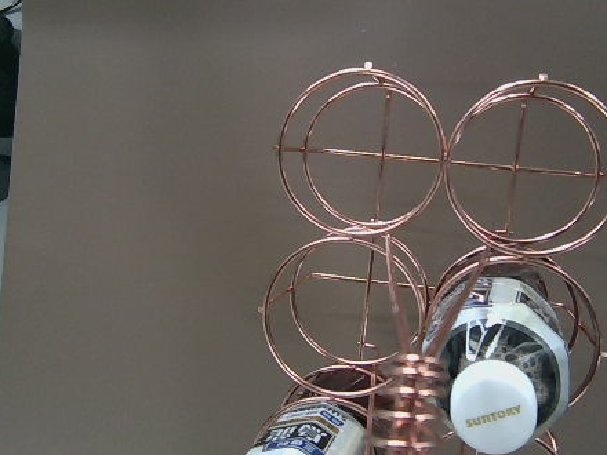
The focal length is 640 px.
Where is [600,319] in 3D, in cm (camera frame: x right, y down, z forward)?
(23.4, 7.2, 49.5)

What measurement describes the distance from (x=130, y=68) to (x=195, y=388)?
27.1 cm

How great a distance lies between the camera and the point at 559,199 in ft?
1.63

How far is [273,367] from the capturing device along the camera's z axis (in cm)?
53.0

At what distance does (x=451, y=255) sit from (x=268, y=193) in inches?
6.17

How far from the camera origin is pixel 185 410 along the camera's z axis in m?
0.54

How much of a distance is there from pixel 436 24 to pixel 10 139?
41.5cm

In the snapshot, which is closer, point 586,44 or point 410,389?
point 410,389

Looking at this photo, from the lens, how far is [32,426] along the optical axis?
0.56 m

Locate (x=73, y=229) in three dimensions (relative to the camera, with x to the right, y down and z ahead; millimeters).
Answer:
(-192, 2, 547)

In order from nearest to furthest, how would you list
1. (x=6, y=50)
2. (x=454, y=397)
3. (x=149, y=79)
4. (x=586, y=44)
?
(x=454, y=397) < (x=586, y=44) < (x=149, y=79) < (x=6, y=50)

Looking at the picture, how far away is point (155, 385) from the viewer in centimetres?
54.3

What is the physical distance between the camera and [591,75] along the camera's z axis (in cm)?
49.2

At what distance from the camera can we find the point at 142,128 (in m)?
0.54

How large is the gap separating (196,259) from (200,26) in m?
0.19

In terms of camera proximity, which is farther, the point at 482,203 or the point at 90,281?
the point at 90,281

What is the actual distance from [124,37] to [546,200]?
1.207ft

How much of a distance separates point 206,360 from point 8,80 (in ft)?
0.98

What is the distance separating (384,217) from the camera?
0.52m

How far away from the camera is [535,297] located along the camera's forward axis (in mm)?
326

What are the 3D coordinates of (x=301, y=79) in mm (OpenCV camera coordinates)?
(-2, -120, 521)

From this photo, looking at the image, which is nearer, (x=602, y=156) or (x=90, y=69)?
(x=602, y=156)

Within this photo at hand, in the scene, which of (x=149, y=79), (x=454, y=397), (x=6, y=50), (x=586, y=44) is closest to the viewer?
(x=454, y=397)
